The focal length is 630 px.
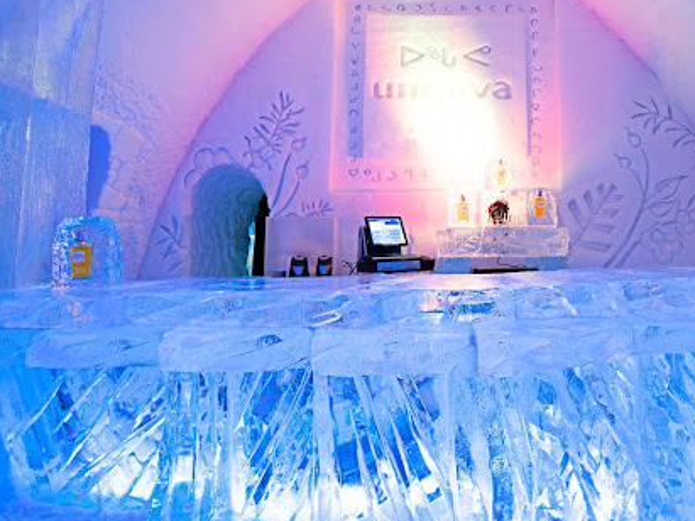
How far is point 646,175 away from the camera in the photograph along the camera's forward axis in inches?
173

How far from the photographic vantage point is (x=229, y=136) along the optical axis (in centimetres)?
458

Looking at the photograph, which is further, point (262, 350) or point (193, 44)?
point (193, 44)

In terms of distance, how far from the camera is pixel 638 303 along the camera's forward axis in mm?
1735

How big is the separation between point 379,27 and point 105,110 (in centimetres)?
205

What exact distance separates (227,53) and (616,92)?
2793 mm

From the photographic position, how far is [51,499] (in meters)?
2.08

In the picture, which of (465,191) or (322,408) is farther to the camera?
(465,191)

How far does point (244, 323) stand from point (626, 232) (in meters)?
3.61

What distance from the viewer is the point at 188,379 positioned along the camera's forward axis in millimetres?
1742

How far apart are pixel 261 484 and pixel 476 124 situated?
3.33m

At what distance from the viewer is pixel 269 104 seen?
4551 mm

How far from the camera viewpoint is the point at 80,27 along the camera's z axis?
8.02 ft

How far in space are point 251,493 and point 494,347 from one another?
2.59ft

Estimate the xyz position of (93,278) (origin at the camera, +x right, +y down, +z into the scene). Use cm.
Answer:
(-83, 5, 220)

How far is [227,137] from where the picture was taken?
15.0ft

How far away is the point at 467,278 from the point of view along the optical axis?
7.04 ft

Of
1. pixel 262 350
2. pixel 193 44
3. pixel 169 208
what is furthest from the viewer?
pixel 169 208

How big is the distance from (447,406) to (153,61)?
111 inches

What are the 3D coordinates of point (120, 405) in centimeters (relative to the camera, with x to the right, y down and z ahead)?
(-65, 41, 197)

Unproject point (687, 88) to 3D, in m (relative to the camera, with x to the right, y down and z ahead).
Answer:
(2.35, -1.18, 4.10)

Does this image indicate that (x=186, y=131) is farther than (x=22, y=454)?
Yes

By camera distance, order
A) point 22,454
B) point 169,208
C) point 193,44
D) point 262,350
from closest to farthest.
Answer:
point 262,350 < point 22,454 < point 193,44 < point 169,208
